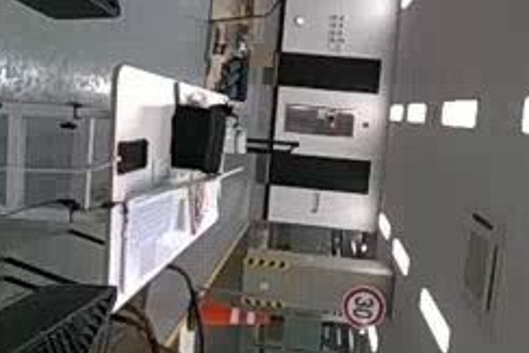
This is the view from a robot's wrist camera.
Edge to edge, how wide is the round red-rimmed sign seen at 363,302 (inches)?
I'd put it at 18.4 in.
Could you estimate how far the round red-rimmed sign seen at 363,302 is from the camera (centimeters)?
Roughly 530.3 cm from the viewpoint.
